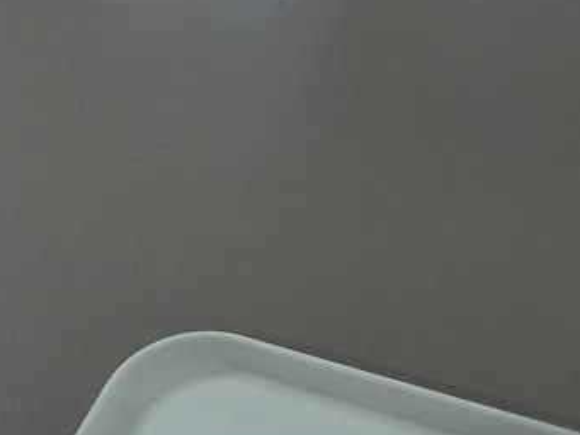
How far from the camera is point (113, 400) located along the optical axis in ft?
0.817

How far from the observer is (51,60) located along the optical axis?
0.432m

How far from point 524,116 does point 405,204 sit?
0.330ft

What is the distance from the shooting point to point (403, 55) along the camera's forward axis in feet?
1.481

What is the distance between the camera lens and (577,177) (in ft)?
1.209

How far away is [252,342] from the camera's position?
0.266 metres

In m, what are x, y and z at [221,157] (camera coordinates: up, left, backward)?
(0.028, 0.032, -0.369)

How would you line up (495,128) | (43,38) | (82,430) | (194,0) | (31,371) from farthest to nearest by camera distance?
1. (194,0)
2. (43,38)
3. (495,128)
4. (31,371)
5. (82,430)

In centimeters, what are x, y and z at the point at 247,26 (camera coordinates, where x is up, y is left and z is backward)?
(11.6, 2.6, -47.4)

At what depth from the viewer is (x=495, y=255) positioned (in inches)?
12.82

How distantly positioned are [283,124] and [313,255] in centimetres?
9.5

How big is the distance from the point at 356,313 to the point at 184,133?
0.137 metres

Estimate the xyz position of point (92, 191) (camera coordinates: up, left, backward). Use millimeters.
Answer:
(11, 87, -344)

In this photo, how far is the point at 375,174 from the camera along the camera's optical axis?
1.194ft

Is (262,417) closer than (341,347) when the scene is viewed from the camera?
Yes

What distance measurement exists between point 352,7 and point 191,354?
0.301 meters

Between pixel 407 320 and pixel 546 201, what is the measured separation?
0.100 meters

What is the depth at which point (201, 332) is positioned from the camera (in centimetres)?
26.8

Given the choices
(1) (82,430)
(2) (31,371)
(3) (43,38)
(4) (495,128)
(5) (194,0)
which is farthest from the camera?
(5) (194,0)

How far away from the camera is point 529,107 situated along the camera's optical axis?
16.25 inches

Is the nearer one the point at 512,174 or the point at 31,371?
the point at 31,371

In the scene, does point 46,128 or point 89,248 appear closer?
point 89,248

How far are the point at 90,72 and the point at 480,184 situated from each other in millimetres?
213
